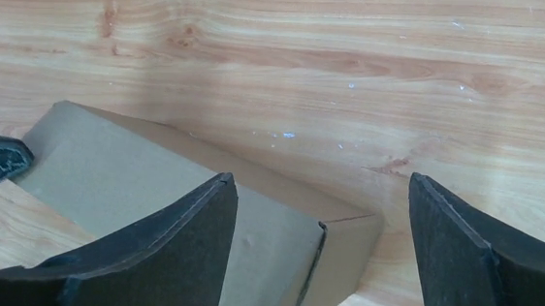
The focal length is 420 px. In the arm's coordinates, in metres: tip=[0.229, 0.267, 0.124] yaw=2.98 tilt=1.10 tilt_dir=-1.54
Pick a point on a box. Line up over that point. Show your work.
Box: pixel (118, 164)
Spot straight below the gripper: (380, 199)
Offset right in the image ≈ -0.103 m
Offset up in the image ≈ 0.015 m
Image right, in the arm's axes = (cos(yaw), sin(yaw)) = (cos(2.98), sin(2.98)) = (-0.987, 0.161)
Image up, in the arm's axes = (-sin(yaw), cos(yaw)) = (-0.161, -0.987)
Move = offset right × image right + offset up × image up = -0.103 × (-0.987, 0.161) + 0.015 × (-0.161, -0.987) = (0.099, -0.031) m
Target = tip + move = (0.229, 0.267) + (0.099, -0.031) = (0.328, 0.236) m
Distance to move = √(0.099² + (-0.031)²) = 0.104 m
Lined up to begin with (within 0.02 m)? 0.104 ≥ 0.02, so no
